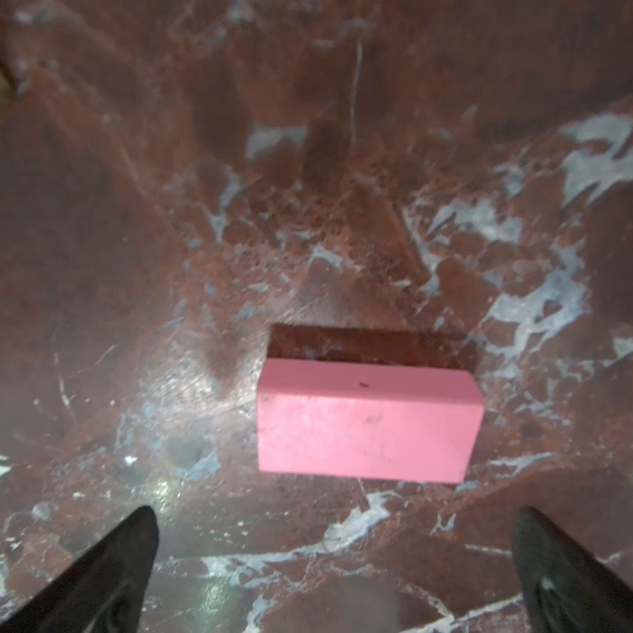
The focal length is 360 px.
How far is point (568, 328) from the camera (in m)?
0.10
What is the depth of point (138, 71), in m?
0.08
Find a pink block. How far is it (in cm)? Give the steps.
Pixel: (346, 418)
Opposite edges: (257, 414), (479, 428)
Size in pixels = sqrt((479 - 257)^2 + (428 - 414)^2) = 222 px
Physical size ≈ 6.1 cm
Distance = focal length * physical size / size in pixels = 360 * 6.1 / 222 = 9.9 cm
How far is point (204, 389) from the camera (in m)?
0.11
